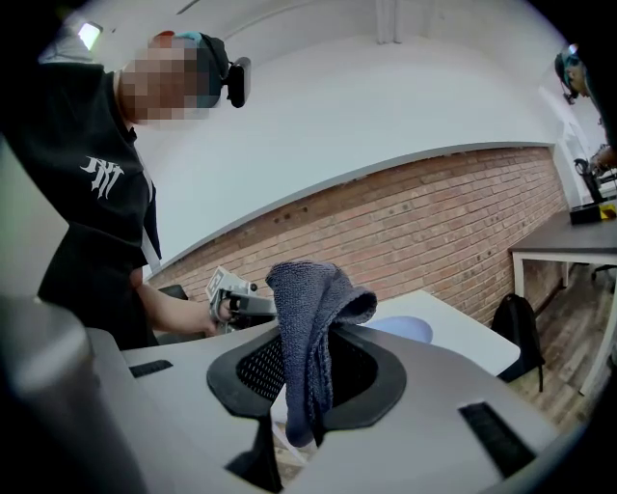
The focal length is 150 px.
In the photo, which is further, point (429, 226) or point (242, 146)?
point (242, 146)

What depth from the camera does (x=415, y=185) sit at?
667mm

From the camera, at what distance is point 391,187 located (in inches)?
27.83

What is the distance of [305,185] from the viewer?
2.284 ft

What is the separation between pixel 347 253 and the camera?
76.5cm

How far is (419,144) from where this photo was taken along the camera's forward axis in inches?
21.25

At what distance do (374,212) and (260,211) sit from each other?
63.2cm

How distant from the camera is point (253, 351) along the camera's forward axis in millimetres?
60

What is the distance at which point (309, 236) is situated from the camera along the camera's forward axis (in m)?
0.827

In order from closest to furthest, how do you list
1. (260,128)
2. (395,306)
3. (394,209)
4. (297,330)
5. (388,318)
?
(297,330) < (388,318) < (395,306) < (394,209) < (260,128)

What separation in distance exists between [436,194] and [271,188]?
0.921 meters

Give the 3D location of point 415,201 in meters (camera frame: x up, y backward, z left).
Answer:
(0.250, -0.668, -0.588)

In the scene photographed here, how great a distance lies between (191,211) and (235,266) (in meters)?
0.573

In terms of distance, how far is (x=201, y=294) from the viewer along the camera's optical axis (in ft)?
3.541

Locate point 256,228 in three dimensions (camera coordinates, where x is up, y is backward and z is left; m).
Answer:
(0.124, -0.928, 0.336)

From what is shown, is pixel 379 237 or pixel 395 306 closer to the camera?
pixel 395 306

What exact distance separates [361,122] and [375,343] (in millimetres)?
954
